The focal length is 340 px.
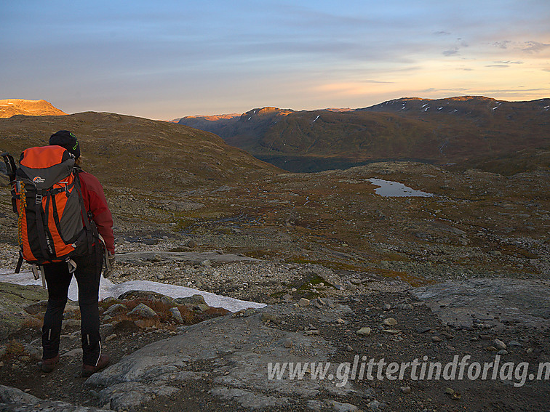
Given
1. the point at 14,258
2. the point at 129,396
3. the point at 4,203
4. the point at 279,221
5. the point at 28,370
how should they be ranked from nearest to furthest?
the point at 129,396
the point at 28,370
the point at 14,258
the point at 4,203
the point at 279,221

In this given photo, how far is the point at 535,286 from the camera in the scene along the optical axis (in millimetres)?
11872

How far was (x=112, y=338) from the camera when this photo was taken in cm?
932

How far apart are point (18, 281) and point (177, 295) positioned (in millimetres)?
7876

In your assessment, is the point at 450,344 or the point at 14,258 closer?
the point at 450,344

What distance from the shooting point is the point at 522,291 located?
37.0 feet

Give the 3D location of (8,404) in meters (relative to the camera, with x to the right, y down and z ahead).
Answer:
(-3.94, 2.94, 5.10)

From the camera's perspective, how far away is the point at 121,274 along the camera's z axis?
20.7 m

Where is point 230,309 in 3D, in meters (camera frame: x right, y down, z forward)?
(-1.91, 4.49, 14.87)

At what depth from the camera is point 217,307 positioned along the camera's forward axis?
1495cm

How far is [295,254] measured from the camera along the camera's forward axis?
33162 millimetres

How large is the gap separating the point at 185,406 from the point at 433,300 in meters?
9.17

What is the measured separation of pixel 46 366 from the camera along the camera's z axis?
280 inches

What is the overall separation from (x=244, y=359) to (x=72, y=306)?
343 inches

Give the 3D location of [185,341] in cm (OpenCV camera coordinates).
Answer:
(-216, 331, 833)

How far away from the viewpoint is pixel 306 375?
6.63 meters

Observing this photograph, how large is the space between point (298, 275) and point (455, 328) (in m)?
15.5

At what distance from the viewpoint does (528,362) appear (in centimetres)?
686

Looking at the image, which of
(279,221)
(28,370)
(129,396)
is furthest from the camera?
(279,221)

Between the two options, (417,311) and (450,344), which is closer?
(450,344)

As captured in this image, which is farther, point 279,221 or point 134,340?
point 279,221

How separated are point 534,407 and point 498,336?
9.74ft

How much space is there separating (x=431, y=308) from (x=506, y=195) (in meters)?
72.3
